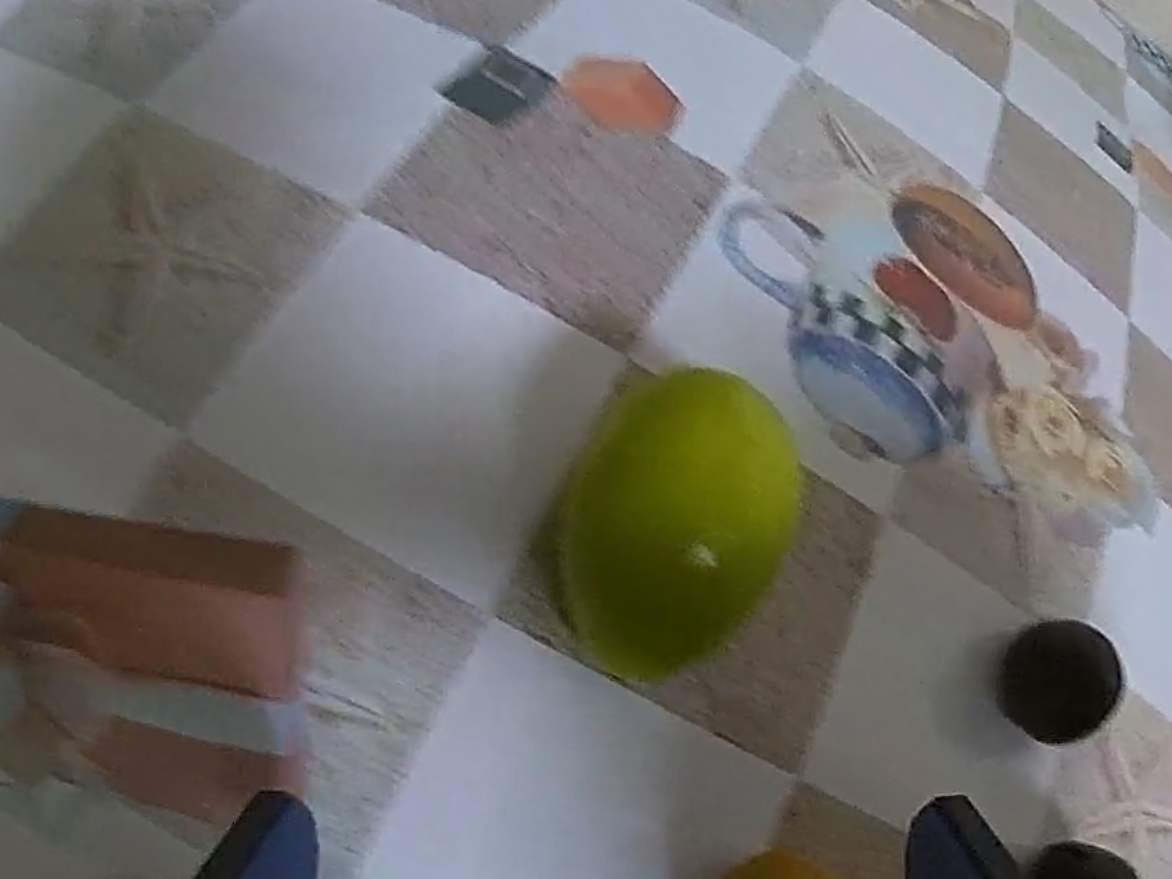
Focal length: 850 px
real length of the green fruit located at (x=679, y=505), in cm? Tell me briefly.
I'd put the green fruit located at (x=679, y=505) at 5.3 cm.
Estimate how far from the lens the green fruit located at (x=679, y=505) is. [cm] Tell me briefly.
Estimated at 13.1 cm.
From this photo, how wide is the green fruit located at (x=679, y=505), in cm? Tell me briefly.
Something like 3.7 cm.
